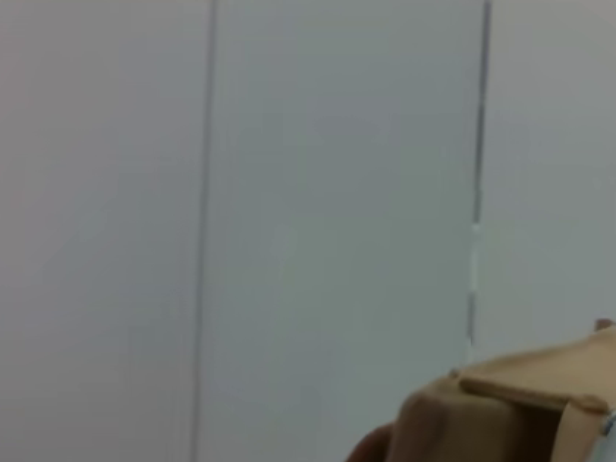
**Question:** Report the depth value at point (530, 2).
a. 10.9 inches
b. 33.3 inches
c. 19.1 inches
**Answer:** b. 33.3 inches

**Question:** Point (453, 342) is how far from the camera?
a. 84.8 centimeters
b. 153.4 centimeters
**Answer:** a. 84.8 centimeters

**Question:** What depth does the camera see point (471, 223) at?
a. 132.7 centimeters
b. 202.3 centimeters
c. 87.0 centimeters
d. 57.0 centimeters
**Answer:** c. 87.0 centimeters

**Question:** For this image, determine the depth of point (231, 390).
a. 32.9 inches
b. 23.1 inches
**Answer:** b. 23.1 inches

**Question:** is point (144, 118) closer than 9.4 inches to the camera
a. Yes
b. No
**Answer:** b. No

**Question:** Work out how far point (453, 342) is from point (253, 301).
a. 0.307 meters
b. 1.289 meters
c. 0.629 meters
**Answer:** a. 0.307 meters

